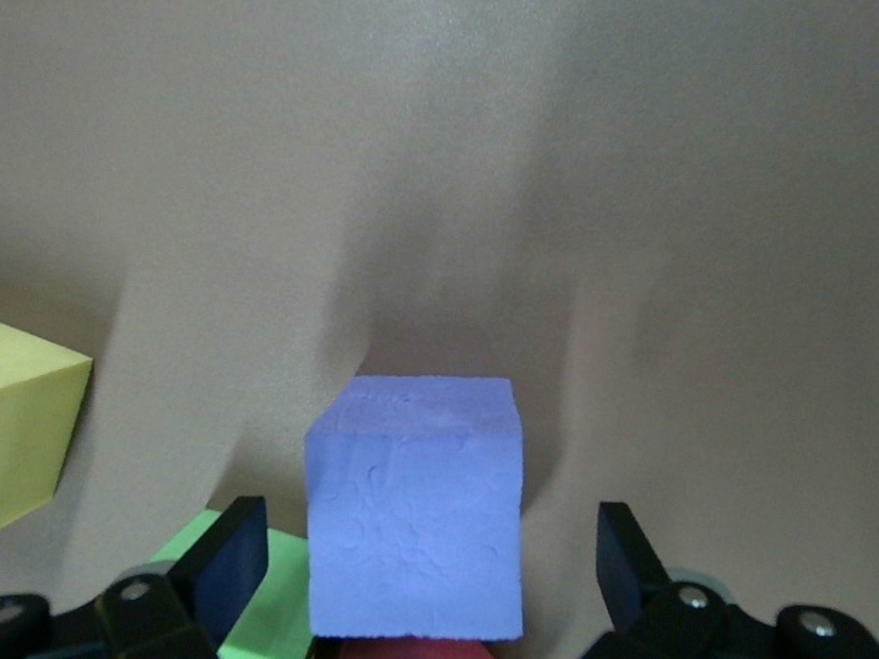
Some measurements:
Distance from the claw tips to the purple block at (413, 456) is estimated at 0.031 m.
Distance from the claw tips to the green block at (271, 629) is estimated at 0.058 m.
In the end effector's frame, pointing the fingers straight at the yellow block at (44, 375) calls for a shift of 0.130 m to the left and 0.041 m up.
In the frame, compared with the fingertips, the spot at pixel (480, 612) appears lower.
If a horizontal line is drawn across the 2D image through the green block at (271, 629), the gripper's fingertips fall above it.
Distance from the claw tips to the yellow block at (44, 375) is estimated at 0.139 m.
